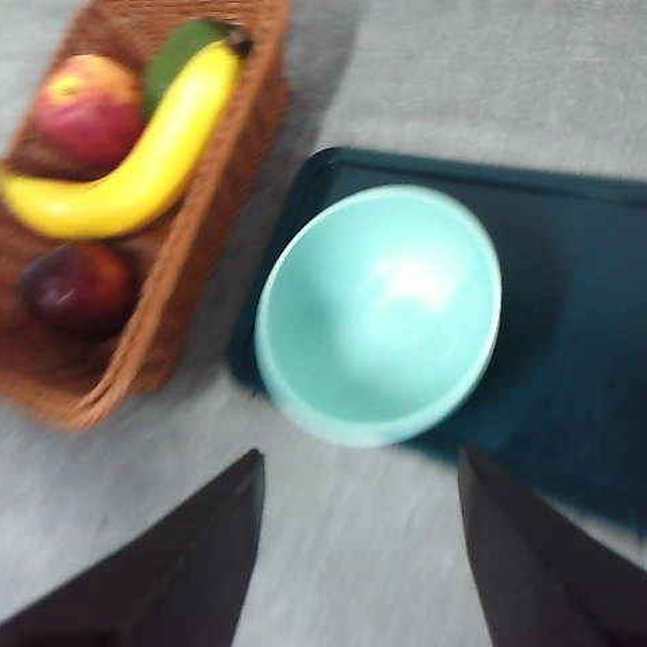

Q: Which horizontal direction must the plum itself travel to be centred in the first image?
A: Right
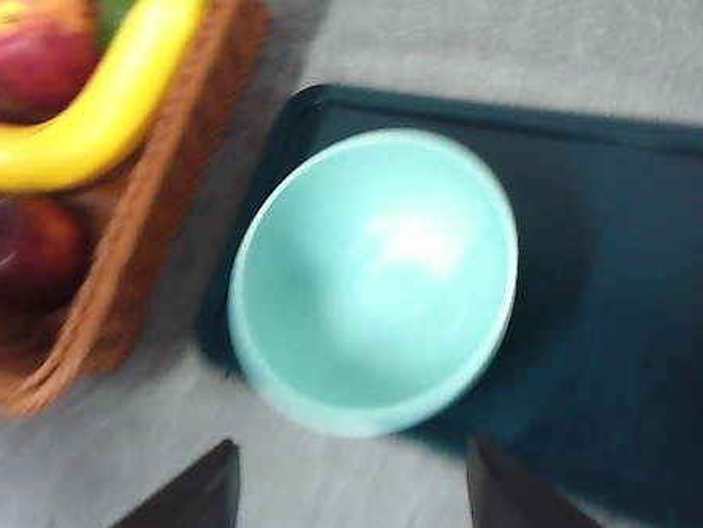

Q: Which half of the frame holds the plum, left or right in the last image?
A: Left
